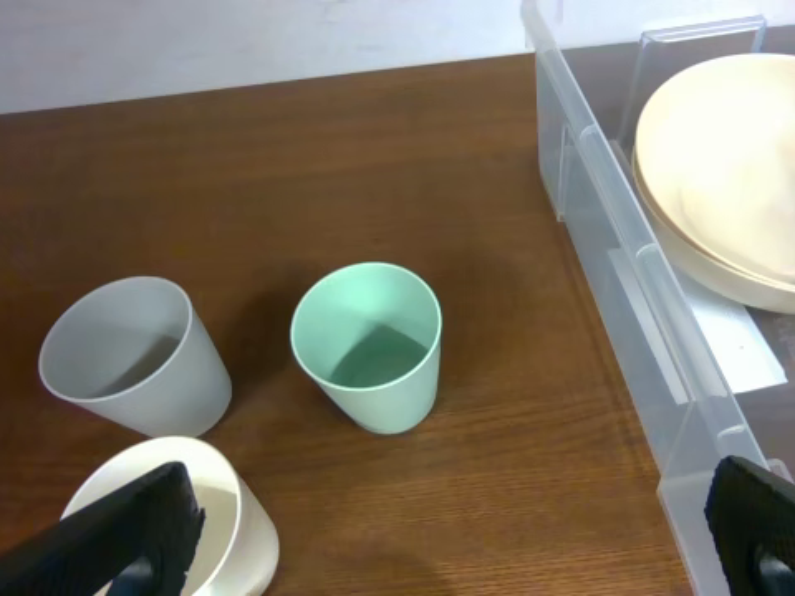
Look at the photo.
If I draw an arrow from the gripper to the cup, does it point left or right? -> Left.
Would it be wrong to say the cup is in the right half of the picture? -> Yes.
